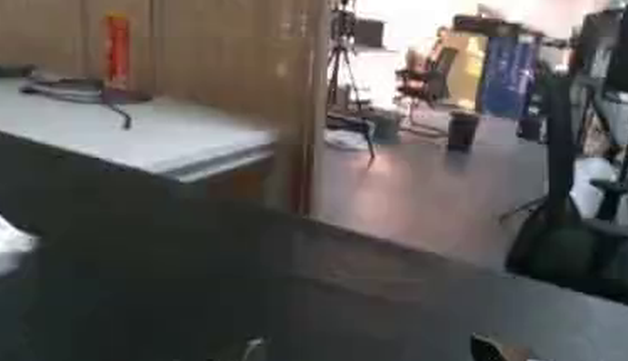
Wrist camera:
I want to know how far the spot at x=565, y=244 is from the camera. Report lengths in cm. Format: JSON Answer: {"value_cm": 156.5}
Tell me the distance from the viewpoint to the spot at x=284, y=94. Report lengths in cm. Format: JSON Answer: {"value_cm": 158.5}
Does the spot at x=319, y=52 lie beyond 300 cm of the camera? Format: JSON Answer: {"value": false}
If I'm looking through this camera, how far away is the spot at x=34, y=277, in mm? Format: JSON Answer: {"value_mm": 534}
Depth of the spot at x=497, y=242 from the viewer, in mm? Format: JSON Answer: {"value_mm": 3204}
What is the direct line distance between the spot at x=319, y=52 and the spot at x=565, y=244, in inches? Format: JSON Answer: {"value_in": 36.3}
